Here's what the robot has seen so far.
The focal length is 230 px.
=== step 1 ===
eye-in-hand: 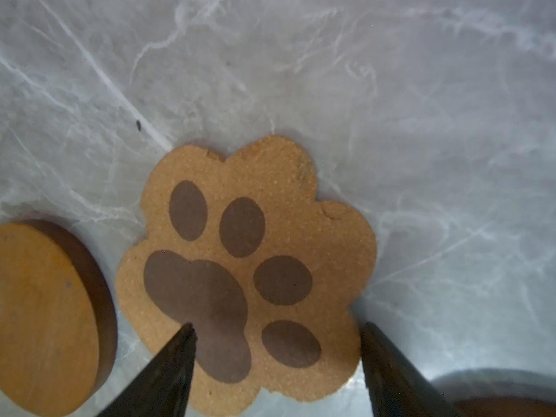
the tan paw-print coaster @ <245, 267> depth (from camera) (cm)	10.3
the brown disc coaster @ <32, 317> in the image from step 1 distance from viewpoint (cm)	13.4
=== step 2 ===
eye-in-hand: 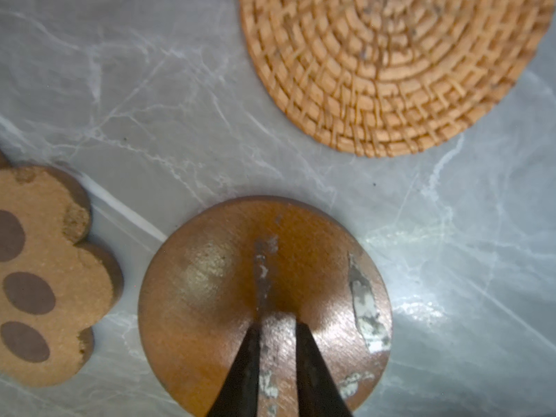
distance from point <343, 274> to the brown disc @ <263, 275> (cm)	3.2
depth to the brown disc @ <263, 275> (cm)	9.5
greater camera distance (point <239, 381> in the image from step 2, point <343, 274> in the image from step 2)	point <343, 274> in the image from step 2
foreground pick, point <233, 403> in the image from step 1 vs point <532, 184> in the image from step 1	point <532, 184> in the image from step 1
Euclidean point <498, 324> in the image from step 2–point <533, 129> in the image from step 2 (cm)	8.0
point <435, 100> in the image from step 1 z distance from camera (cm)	8.2
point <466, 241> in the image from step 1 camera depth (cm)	8.4
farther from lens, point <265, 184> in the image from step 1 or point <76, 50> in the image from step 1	point <76, 50> in the image from step 1
